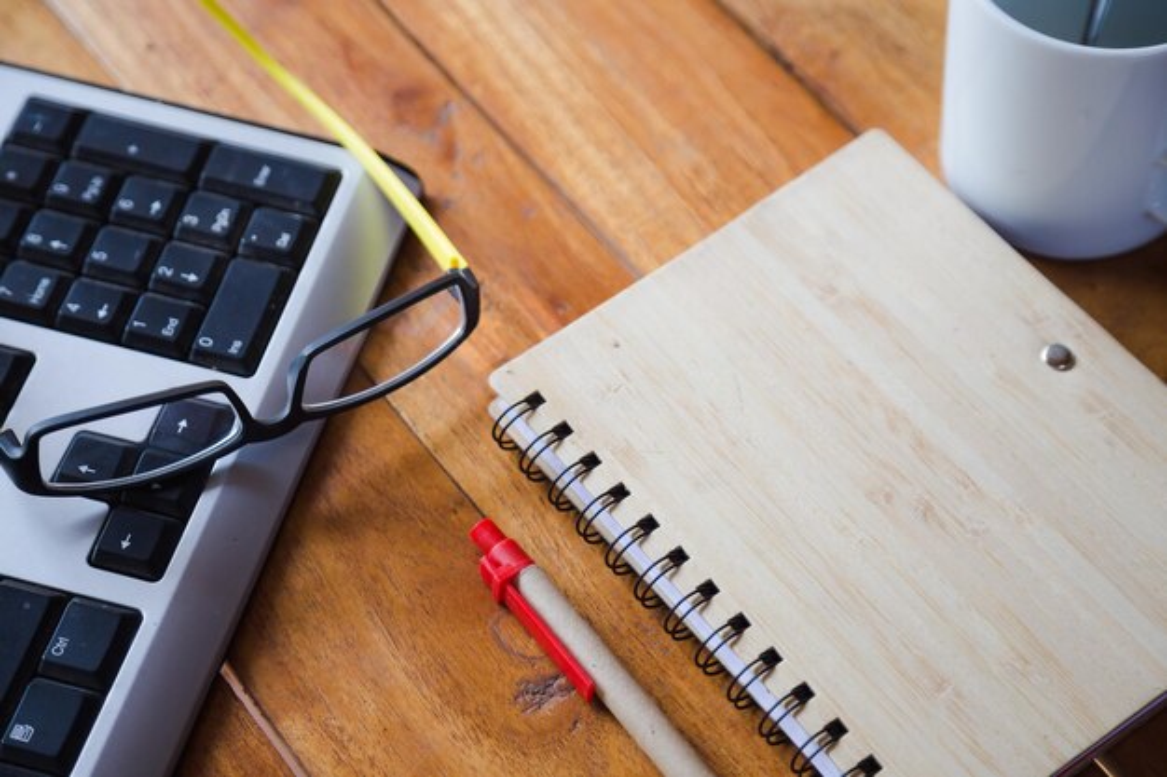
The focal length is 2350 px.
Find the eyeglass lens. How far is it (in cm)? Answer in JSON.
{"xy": [386, 349], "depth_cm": 60.8}
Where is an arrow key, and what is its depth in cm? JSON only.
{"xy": [137, 543], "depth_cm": 56.1}
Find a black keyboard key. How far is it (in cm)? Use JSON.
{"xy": [269, 179], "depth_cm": 60.4}
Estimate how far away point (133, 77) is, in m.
0.644
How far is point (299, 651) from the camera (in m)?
0.571
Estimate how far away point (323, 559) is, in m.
0.582
